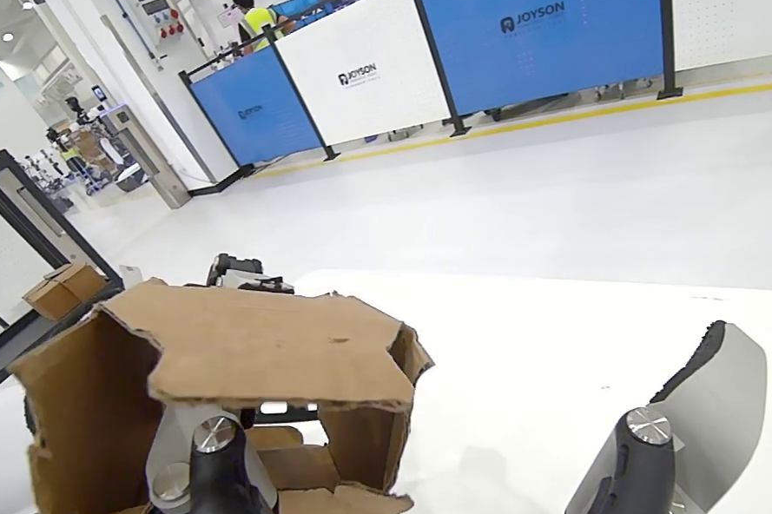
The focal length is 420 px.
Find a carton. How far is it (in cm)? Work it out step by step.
Pixel: (74, 283)
Opposite edges: (52, 271), (77, 306)
Size in the image = sqrt((77 - 52)**2 + (306 - 271)**2) = 43 px
Actual size ~ 12.1 cm
Distance = focal length * actual size / size in the image = 420 * 12.1 / 43 = 118.2 cm
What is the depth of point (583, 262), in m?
1.547
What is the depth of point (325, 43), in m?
3.026
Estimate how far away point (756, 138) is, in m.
1.744
